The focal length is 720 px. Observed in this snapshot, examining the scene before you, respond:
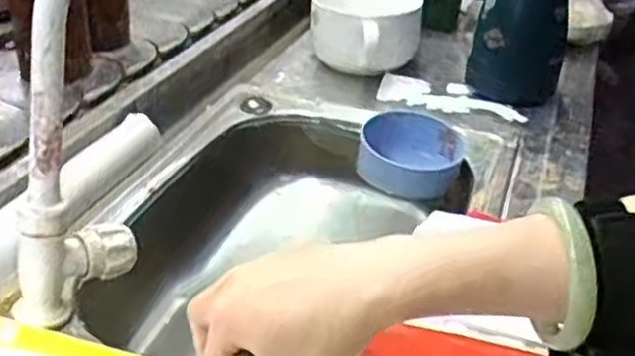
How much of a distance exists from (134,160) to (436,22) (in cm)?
56.6

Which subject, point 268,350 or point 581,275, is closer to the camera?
point 581,275

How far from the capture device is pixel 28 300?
51.6cm

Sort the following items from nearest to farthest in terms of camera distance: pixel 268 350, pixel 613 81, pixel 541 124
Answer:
pixel 268 350
pixel 541 124
pixel 613 81

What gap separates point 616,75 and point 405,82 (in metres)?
1.37

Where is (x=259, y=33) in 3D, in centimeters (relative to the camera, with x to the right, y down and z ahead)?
(-8.5, -21.1, 105.5)

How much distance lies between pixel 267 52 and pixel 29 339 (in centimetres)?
65.5

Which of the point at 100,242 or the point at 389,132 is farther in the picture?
the point at 389,132

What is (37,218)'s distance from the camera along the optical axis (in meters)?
0.49

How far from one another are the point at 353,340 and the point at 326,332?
1.4cm

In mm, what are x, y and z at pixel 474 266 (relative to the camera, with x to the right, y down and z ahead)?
(74, 42, 342)

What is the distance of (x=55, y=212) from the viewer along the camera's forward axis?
494 millimetres

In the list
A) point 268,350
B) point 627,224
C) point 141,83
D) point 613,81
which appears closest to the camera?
point 627,224

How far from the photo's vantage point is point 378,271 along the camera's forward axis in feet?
1.16

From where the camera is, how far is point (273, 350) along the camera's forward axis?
1.229ft

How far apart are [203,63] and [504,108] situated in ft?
1.26

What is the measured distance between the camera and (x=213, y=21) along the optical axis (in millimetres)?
1002

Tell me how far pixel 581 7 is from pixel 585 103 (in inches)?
8.45

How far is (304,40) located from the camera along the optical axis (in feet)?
3.38

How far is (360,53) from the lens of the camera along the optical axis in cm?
89.9

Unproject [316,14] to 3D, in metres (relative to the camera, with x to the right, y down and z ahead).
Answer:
(-0.002, -0.211, 0.931)

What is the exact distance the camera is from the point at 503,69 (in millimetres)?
879

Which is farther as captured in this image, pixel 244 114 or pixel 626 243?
pixel 244 114
